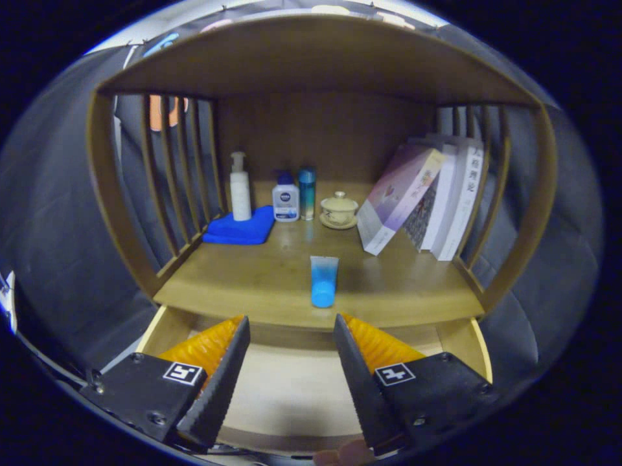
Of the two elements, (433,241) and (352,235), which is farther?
(352,235)

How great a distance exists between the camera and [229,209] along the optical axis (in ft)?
1.763

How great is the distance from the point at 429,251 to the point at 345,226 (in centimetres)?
19.5

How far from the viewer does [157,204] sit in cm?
26.8

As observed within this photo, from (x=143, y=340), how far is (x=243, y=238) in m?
0.300

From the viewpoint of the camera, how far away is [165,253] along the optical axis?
102.5 centimetres

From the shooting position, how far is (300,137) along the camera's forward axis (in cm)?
42.6

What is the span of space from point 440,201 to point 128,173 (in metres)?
1.269

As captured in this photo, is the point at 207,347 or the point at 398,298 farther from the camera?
the point at 398,298

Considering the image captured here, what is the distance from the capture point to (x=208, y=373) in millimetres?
64

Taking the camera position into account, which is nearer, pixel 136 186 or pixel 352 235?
pixel 352 235

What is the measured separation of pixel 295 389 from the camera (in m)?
0.232

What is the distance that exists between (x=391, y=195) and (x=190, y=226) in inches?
15.82

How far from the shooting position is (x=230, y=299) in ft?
0.884

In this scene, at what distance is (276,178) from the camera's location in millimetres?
487

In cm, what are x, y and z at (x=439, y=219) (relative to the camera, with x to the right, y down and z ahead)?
(24.8, -3.1, 34.4)

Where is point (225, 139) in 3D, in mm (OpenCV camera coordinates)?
(-202, -263, 427)
